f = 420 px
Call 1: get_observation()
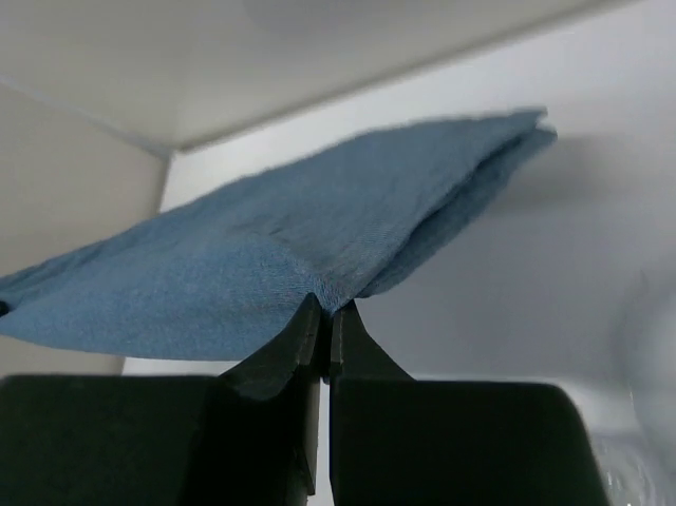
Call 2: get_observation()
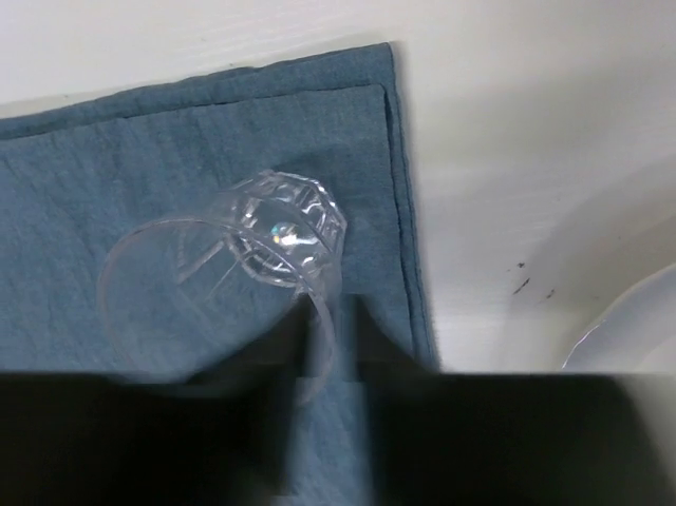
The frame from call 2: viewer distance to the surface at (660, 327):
19 cm
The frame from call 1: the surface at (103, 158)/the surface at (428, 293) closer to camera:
the surface at (428, 293)
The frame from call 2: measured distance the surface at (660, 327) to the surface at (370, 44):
19 cm
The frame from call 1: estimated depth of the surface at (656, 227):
34 cm
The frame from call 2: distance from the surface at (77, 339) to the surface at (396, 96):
25 cm
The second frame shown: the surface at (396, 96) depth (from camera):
19 cm
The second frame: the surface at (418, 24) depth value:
18 cm
